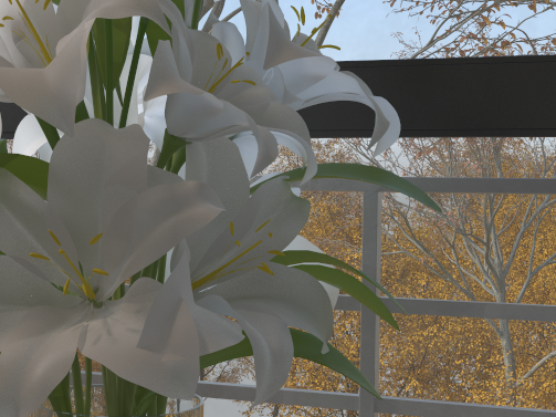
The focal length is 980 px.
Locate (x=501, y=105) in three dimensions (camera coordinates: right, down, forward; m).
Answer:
(0.26, -0.12, 1.16)

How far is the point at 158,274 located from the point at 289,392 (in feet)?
13.8

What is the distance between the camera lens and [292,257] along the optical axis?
0.79 metres

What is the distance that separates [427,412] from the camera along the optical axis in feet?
15.4

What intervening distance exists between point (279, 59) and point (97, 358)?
0.24 metres

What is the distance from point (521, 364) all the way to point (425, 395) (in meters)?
14.5

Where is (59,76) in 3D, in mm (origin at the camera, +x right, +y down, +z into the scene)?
(-134, -81, 593)

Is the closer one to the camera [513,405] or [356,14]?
[356,14]

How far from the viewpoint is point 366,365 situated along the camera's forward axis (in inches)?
194

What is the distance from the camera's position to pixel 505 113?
1.16 m

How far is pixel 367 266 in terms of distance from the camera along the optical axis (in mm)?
4941

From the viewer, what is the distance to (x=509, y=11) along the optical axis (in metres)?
3.01

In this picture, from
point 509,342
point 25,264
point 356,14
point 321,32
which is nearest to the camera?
point 25,264

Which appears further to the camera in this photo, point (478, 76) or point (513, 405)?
point (513, 405)

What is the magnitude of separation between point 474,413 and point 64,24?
4.17 metres

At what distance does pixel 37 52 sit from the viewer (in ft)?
2.34

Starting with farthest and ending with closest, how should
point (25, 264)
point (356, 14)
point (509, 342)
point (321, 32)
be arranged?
1. point (509, 342)
2. point (321, 32)
3. point (356, 14)
4. point (25, 264)

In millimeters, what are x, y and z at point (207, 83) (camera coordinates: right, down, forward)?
(-51, -89, 697)

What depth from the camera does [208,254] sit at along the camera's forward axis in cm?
74

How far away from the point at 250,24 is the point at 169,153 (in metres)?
0.16

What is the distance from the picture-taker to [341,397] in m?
4.88

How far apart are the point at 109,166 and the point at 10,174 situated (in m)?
0.07

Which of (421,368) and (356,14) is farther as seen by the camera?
(421,368)
